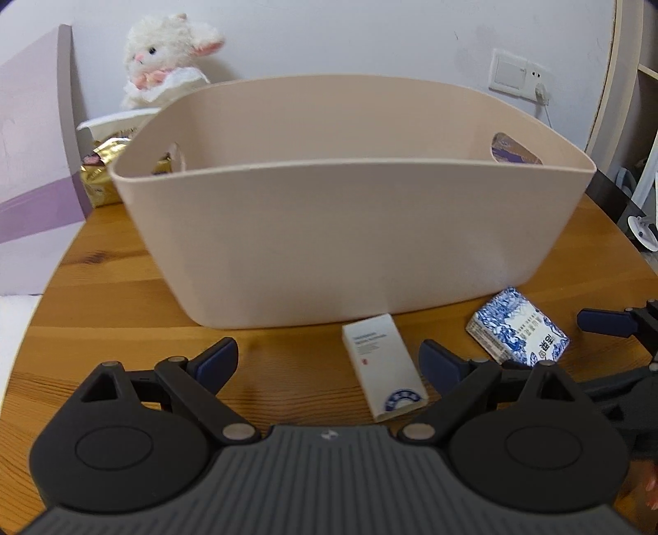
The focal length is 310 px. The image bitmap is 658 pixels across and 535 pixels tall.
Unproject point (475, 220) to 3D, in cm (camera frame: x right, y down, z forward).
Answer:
(7.0, -2.3, 13.5)

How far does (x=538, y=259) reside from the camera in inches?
7.31

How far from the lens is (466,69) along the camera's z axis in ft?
1.49

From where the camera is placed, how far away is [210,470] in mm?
47

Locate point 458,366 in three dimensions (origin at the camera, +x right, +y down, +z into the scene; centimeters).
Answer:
(4.8, 3.6, 10.5)

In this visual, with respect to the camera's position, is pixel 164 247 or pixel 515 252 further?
pixel 515 252

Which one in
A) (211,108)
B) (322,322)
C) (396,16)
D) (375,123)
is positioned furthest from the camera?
(396,16)

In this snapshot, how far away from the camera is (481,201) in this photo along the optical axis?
0.13 metres

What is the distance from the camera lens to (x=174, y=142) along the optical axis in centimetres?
20.6

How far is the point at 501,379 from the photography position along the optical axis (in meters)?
0.09

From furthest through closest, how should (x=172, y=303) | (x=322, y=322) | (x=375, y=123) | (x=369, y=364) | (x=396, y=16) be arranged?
(x=396, y=16)
(x=375, y=123)
(x=172, y=303)
(x=322, y=322)
(x=369, y=364)

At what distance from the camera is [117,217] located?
0.29 m

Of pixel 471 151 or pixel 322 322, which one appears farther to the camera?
pixel 471 151

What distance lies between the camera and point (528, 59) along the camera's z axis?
0.43 meters

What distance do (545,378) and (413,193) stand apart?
3.33 inches

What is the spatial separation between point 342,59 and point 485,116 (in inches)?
11.72

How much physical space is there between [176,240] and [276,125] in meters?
0.20

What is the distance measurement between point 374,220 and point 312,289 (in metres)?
0.05

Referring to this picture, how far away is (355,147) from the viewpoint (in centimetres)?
30.5

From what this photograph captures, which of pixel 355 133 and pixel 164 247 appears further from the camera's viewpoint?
pixel 355 133

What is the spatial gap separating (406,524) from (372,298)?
0.460ft

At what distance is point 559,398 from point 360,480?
68mm

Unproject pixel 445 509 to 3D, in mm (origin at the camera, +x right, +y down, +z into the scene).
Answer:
(19, 40, 37)
